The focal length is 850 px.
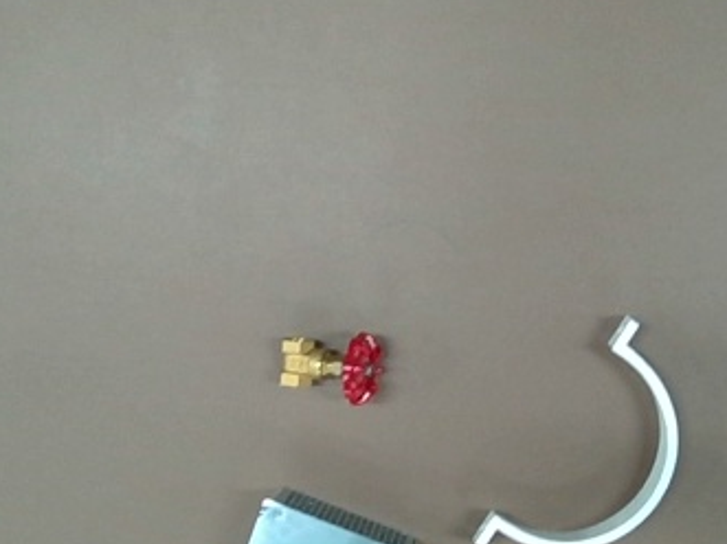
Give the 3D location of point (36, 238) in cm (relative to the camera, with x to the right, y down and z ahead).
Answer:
(-25.3, -2.6, 66.6)

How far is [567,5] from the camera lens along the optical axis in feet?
2.001

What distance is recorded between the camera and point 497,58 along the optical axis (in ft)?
2.027

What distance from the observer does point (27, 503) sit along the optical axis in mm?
676

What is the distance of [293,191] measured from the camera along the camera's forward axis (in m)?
0.640

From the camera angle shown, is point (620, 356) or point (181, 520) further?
point (181, 520)

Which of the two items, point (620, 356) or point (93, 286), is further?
point (93, 286)

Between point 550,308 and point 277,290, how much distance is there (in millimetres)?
203

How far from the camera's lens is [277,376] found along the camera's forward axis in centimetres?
64.8

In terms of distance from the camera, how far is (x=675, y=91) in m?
0.603

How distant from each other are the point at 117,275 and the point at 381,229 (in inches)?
8.13

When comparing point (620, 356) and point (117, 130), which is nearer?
point (620, 356)

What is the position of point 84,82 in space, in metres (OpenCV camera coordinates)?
(-0.212, -0.144, 0.656)

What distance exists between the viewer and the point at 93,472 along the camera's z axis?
668 millimetres

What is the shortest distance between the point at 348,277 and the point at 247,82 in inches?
6.45

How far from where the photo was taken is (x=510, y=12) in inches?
24.22

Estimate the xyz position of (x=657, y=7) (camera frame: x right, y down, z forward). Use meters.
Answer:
(0.209, -0.188, 0.603)

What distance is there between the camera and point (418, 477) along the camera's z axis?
2.090 feet

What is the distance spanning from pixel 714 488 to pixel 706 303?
13.6 centimetres

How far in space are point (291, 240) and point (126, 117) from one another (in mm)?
157

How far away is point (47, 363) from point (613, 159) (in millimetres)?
458
